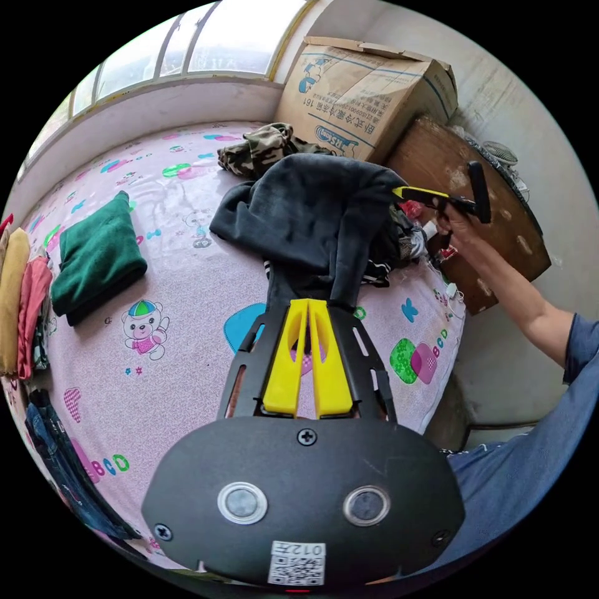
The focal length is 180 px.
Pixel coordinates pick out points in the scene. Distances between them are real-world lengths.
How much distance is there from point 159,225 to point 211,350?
0.402m

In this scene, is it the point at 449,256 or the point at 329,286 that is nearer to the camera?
the point at 329,286

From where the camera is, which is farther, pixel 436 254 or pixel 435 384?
pixel 436 254

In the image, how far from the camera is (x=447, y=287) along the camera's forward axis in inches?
29.08

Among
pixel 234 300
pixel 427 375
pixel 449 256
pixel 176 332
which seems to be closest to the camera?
pixel 176 332

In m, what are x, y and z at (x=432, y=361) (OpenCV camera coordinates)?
(0.451, 0.199, 0.488)

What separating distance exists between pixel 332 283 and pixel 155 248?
18.88 inches

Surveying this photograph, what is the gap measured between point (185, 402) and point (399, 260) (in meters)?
0.718

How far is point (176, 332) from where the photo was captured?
0.301 metres

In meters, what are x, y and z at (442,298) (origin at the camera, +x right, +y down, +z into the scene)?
(0.680, -0.027, 0.684)

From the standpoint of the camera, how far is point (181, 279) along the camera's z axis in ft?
1.135

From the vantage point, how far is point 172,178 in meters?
0.471

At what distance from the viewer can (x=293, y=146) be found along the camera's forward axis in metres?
0.591

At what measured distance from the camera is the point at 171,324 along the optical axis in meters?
0.302

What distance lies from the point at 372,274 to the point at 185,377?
53.4 centimetres

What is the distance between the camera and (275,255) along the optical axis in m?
0.410

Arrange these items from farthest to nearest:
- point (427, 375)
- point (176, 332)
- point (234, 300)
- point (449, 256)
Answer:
point (449, 256) → point (427, 375) → point (234, 300) → point (176, 332)

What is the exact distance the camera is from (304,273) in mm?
436

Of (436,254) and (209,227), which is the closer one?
(209,227)

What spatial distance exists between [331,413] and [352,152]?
3.869ft

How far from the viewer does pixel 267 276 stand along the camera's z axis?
0.422m

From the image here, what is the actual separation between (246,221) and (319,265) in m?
0.227

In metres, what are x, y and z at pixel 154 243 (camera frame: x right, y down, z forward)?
(-0.394, -0.161, 0.353)
